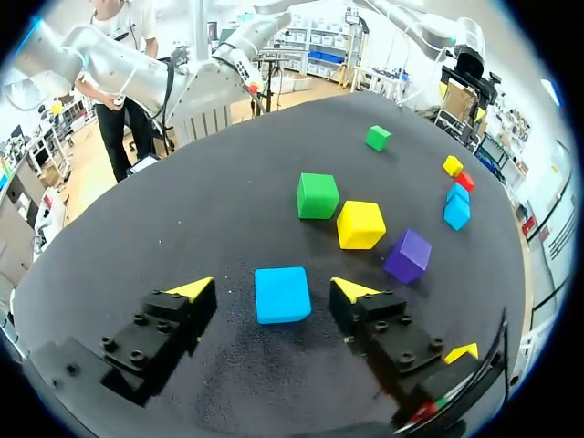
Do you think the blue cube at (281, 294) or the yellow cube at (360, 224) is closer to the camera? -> That's the blue cube.
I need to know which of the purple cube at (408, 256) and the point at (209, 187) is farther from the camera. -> the point at (209, 187)
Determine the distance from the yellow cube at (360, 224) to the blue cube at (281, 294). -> My estimate is 79mm.
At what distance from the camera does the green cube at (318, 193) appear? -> That's 153mm.
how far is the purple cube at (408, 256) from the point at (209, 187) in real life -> Around 193mm, point to point.
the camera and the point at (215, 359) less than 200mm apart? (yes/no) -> yes
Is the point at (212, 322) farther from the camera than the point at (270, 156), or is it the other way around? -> The point at (270, 156) is the more distant one.
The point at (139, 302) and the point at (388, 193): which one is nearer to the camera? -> Should be the point at (139, 302).
